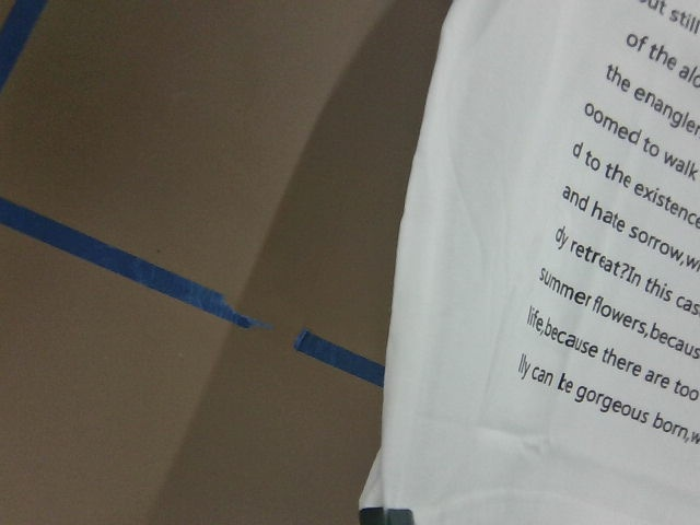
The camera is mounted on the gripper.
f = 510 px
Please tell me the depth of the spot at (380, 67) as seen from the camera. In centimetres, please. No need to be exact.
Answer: The camera is 23 centimetres from the spot at (380, 67).
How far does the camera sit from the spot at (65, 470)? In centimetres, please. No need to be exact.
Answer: That's 22 centimetres.
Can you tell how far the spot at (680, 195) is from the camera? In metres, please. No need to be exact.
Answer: The camera is 0.27 metres from the spot at (680, 195).
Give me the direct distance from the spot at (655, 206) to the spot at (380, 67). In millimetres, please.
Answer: About 159 millimetres, straight-line.
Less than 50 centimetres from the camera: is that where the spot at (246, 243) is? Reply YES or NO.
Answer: YES.
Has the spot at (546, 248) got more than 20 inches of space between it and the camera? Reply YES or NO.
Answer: NO.
